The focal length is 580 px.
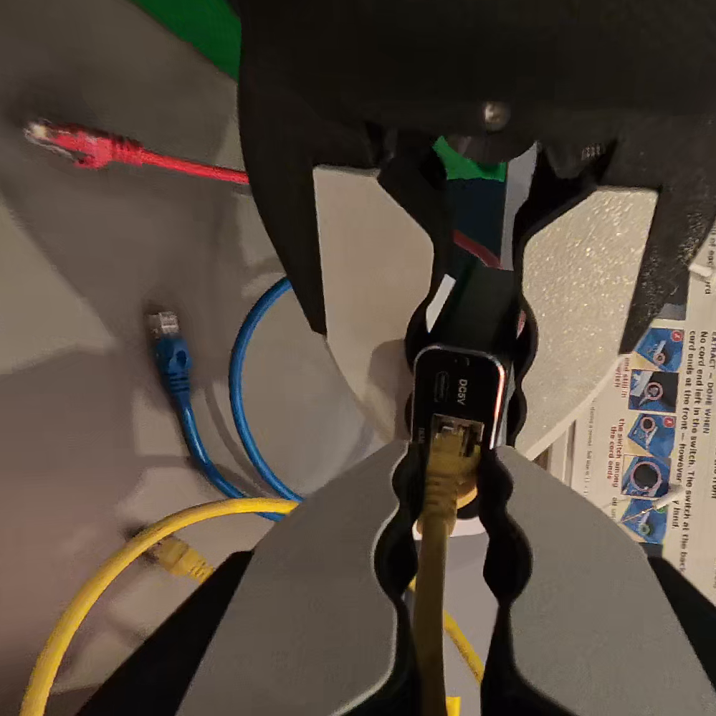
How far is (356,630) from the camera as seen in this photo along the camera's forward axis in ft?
0.248

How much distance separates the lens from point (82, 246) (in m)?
0.297

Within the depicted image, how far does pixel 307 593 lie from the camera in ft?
0.276

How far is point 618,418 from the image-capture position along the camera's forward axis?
361 mm

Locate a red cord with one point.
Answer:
[131,155]

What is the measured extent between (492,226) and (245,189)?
283 mm

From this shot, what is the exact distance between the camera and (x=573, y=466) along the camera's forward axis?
36.0 centimetres

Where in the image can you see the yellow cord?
(436,654)

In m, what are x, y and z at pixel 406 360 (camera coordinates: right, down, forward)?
(0.014, 0.002, 0.152)

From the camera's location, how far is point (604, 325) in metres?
0.136

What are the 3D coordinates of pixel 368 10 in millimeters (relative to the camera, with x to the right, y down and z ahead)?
(2, -21, 44)

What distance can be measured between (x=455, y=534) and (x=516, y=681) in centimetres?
47.2

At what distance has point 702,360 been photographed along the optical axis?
35.5 centimetres

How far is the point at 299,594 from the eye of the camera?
84 millimetres
